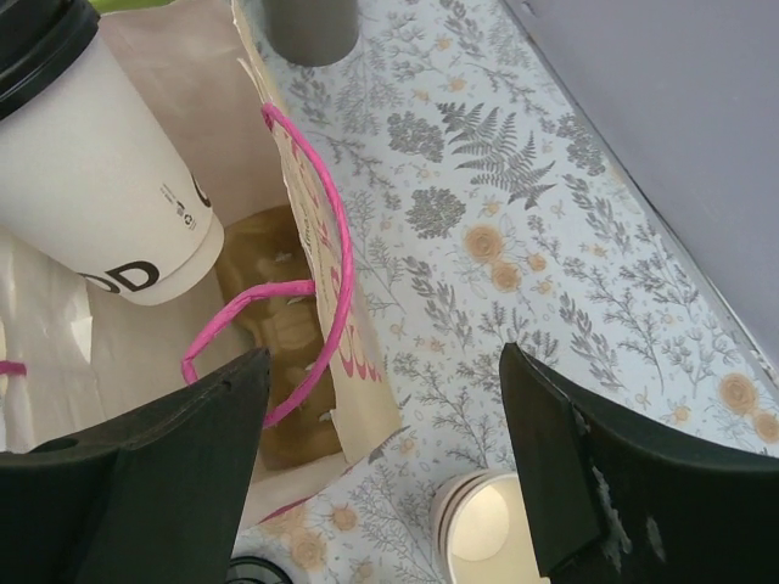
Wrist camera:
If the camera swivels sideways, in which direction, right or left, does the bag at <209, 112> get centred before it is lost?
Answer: left
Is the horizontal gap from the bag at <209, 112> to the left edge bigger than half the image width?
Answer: no
